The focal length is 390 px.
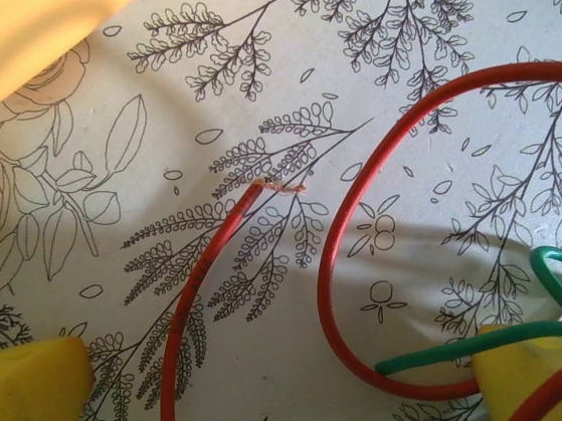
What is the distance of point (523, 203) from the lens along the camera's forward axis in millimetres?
101

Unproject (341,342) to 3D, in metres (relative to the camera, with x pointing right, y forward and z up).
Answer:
(0.015, 0.096, -0.032)

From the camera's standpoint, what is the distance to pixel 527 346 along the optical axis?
0.08m

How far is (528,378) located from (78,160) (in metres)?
0.11

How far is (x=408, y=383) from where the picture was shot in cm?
9.7

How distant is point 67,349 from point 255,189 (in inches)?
2.23

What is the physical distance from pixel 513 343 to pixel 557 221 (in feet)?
0.13

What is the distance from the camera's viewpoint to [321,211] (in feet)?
0.32

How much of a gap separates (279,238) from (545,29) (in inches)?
3.51

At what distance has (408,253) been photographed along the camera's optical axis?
99 millimetres

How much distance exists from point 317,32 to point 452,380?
0.09 meters

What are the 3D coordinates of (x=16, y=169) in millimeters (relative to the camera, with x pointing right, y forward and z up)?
(-66, 94, 10)

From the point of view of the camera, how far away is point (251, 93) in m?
0.10

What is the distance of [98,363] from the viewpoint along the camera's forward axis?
9.3 centimetres

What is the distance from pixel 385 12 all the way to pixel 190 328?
0.310 feet

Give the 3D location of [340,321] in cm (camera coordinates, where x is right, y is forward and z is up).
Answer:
(1.5, 9.7, -2.7)

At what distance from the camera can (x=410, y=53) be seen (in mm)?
101

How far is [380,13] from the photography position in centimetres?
10.2
